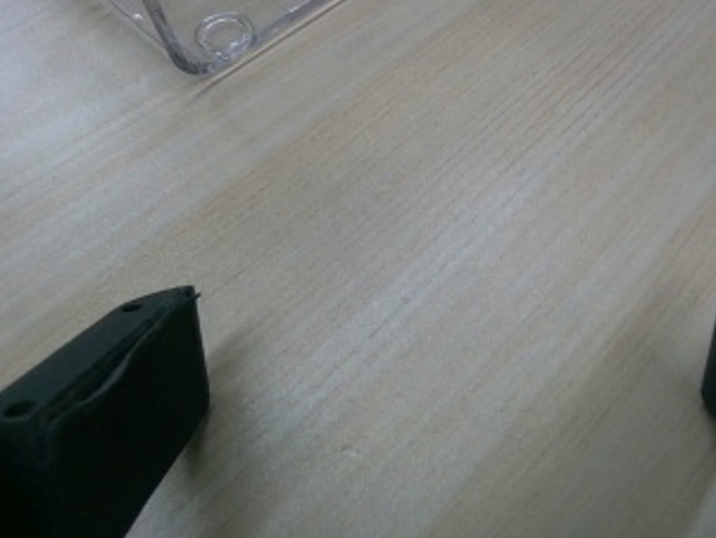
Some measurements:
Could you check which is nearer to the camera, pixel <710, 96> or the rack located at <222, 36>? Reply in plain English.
When pixel <710, 96> and the rack located at <222, 36> are compared by distance to the camera, the closer is pixel <710, 96>.

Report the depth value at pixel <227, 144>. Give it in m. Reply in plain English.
Along the camera's viewing axis, pixel <227, 144> is 0.136 m out.

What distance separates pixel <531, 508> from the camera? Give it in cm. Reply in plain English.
In camera coordinates, pixel <531, 508> has a depth of 9.1 cm.

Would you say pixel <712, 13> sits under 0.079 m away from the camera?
Nope.

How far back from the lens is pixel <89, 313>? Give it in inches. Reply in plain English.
The range from the camera to pixel <89, 313> is 4.6 in.

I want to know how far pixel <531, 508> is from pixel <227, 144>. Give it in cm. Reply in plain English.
As the crow flies, pixel <531, 508> to pixel <227, 144> is 10.9 cm.

